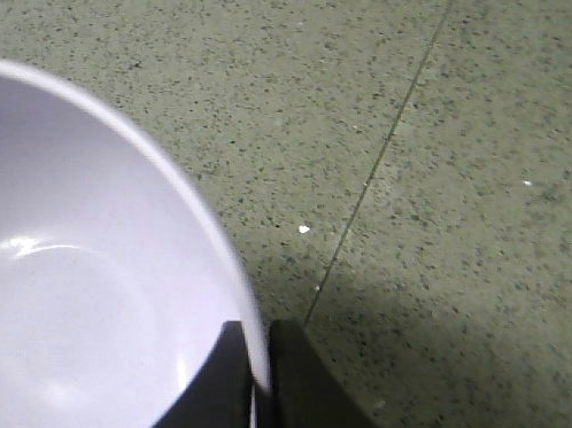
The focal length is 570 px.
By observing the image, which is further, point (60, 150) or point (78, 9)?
point (78, 9)

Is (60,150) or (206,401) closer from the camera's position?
(206,401)

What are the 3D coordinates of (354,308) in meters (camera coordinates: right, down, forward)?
(0.034, 0.047, 0.282)

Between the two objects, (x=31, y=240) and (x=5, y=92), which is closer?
(x=5, y=92)

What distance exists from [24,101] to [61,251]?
5.2cm

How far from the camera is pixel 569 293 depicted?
10.65 inches

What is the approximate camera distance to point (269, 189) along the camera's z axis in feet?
1.028

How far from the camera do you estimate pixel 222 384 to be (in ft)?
0.289

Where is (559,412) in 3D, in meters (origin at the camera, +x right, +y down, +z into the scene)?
(0.118, 0.086, 0.252)

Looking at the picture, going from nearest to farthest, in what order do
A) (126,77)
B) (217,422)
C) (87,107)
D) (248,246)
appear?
(217,422) → (87,107) → (248,246) → (126,77)

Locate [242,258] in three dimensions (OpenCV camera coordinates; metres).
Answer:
(-0.023, 0.024, 0.300)

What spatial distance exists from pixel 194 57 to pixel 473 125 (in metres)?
0.171

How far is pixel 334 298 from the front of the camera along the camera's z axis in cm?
28.5

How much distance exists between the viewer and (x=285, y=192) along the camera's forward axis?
12.26 inches

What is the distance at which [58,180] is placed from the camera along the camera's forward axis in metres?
0.143

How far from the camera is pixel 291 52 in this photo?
34.5cm

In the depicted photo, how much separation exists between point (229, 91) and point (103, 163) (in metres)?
0.216

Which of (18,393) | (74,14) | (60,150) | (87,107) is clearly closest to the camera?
(87,107)

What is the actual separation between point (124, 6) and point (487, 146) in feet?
0.817

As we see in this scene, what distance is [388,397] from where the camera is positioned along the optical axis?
0.868ft

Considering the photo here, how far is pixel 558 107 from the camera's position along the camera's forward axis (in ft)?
1.002

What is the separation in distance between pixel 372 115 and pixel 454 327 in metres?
0.122

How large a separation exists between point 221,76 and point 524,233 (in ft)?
0.630
